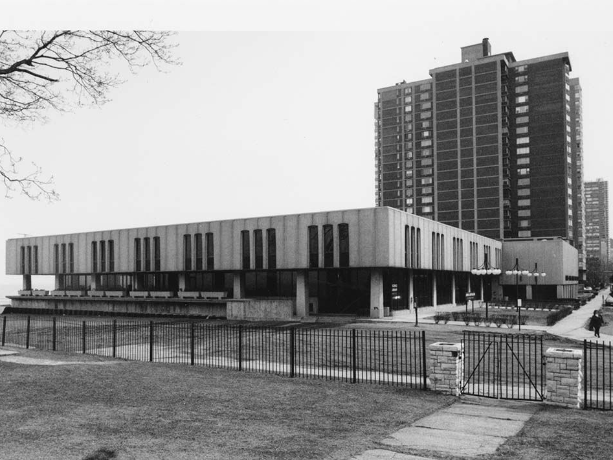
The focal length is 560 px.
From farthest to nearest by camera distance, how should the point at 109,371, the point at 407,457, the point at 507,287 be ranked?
1. the point at 507,287
2. the point at 109,371
3. the point at 407,457

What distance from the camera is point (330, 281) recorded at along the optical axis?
157 ft

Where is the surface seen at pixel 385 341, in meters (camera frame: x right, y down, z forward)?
(3.65, 5.14, 25.79)

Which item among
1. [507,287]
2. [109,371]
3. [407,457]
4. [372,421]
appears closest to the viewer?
[407,457]

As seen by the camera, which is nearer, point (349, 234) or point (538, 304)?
point (349, 234)

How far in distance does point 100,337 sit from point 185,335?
4.76 m

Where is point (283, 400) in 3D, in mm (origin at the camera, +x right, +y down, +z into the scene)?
(-491, 3602, 11794)

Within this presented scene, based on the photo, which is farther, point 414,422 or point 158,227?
point 158,227

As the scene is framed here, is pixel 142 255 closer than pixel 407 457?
No

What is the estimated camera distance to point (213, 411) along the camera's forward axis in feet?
35.1

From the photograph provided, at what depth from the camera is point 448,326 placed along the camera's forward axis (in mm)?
35069

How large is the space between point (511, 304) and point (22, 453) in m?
59.6

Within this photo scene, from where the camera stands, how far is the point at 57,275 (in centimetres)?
6799

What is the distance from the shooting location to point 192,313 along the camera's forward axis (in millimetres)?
48005

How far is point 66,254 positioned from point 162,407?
189 feet

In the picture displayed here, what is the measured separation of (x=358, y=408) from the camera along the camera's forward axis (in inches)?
440

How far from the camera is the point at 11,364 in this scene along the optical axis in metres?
17.2

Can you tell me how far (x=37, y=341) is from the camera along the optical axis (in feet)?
93.5

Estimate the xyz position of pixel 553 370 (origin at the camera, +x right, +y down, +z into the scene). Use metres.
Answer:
(5.29, 3.00, 11.89)

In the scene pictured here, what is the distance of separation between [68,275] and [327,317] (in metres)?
38.3

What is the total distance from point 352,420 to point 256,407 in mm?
2045

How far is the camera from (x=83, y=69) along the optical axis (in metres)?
16.1

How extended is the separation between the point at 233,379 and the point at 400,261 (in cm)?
3035
